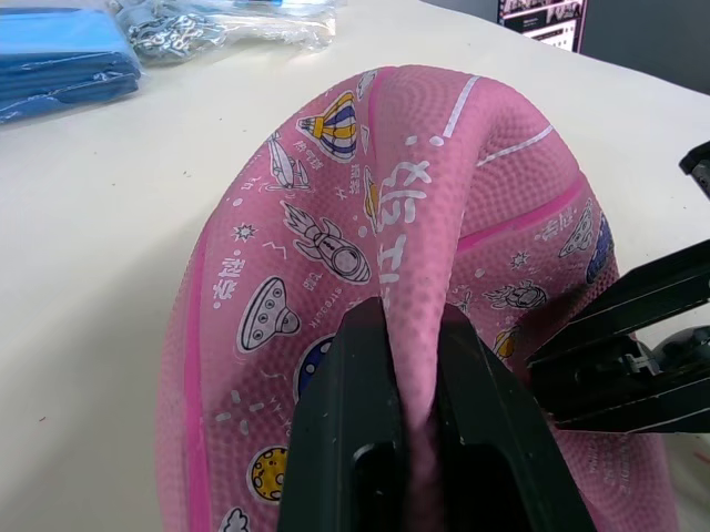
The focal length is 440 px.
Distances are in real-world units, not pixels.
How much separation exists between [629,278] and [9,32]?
451 mm

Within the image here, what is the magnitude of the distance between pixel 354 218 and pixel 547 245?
5.2cm

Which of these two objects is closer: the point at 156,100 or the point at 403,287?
the point at 403,287

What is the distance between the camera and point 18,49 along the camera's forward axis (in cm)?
32.7

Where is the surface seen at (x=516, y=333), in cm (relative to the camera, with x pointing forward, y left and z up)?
(12.2, -4.4, -1.7)

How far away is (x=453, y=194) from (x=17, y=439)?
203 mm

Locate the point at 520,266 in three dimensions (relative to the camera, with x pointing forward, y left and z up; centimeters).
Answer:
(11.7, -4.4, 0.1)

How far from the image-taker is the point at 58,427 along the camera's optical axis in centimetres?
18.1

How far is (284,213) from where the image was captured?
0.387 ft

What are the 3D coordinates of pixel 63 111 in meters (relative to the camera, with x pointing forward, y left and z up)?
(0.351, 0.240, 0.131)

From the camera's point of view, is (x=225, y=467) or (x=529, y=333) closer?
(x=225, y=467)

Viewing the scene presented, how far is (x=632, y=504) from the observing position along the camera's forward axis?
118mm

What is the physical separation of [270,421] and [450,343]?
4.3 cm

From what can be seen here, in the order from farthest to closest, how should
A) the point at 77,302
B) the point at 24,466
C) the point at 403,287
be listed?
the point at 77,302 → the point at 24,466 → the point at 403,287

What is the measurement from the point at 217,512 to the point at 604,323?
10.5cm

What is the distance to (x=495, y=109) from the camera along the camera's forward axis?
0.299 ft

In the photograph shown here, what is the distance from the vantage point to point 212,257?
0.107 meters

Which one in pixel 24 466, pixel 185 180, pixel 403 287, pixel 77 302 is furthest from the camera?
pixel 185 180

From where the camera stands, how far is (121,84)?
369 mm

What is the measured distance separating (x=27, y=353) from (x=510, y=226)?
220 millimetres

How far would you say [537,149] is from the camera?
0.103 meters

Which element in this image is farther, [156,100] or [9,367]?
[156,100]

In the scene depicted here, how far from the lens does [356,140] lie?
114 mm
